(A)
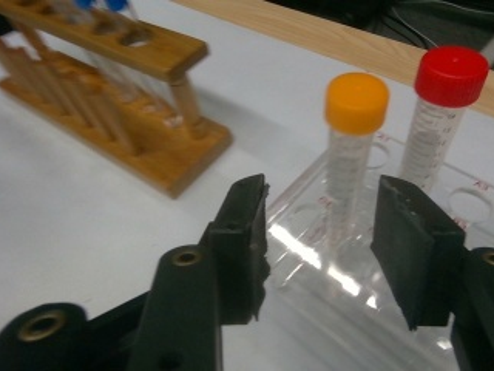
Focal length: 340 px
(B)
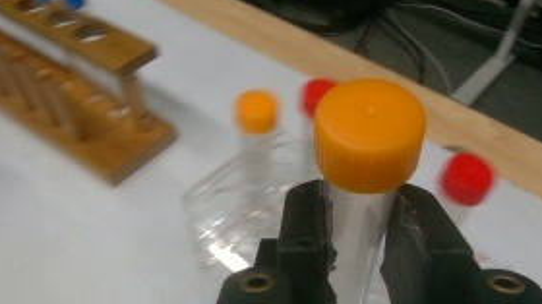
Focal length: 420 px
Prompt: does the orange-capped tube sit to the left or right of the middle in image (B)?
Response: Right

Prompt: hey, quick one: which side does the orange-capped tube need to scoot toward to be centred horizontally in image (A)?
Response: Left

